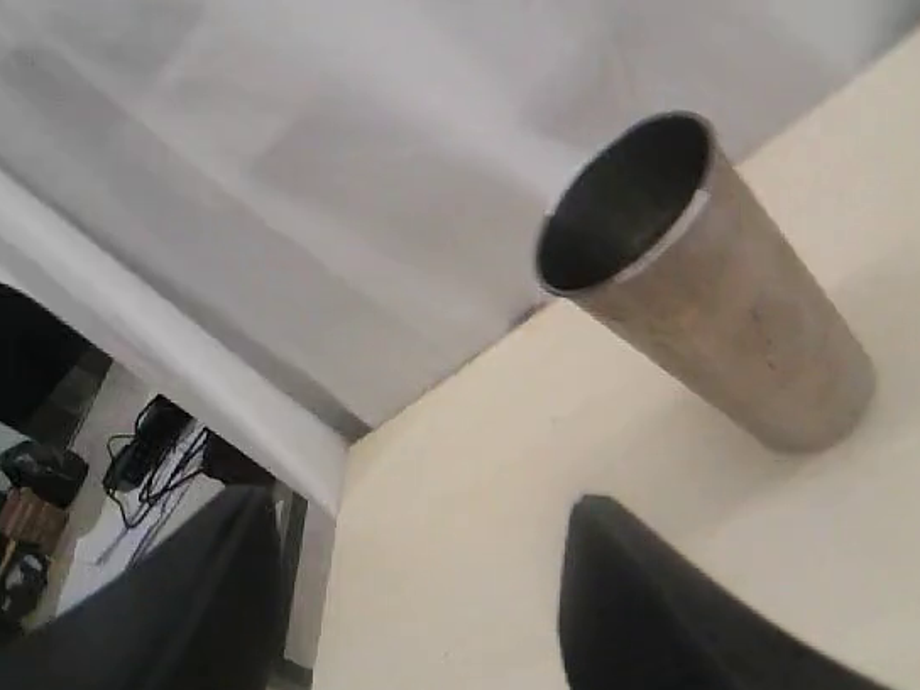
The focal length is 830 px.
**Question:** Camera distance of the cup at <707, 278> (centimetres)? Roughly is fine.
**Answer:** About 30cm

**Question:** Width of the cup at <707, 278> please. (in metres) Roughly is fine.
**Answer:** About 0.07m

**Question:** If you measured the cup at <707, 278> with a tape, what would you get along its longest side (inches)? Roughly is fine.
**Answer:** About 6in

